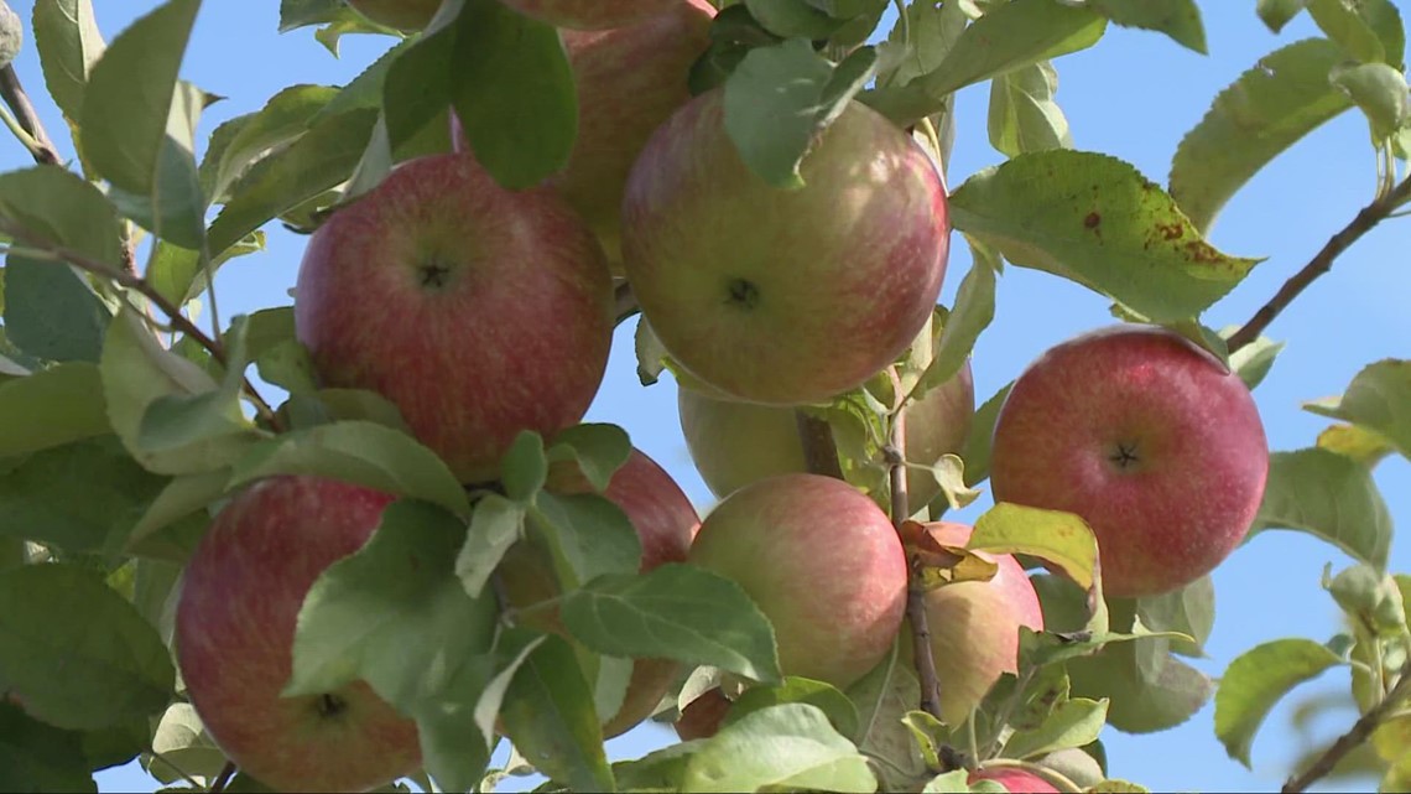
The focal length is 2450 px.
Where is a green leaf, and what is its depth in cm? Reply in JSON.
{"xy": [1097, 232], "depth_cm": 58.8}
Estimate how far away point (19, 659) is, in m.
0.56
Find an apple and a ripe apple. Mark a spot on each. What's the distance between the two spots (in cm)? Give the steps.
Apple: pixel (461, 307), depth: about 56.1 cm
Ripe apple: pixel (784, 253), depth: about 55.4 cm
Gap in the image plane: about 7.5 cm
Depth gap = 56.1 - 55.4 = 0.7 cm
Distance = sqrt(gap in the image plane^2 + depth gap^2) = sqrt(7.5^2 + 0.7^2) = 7.5 cm
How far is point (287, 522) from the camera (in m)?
0.54
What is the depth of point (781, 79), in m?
0.53
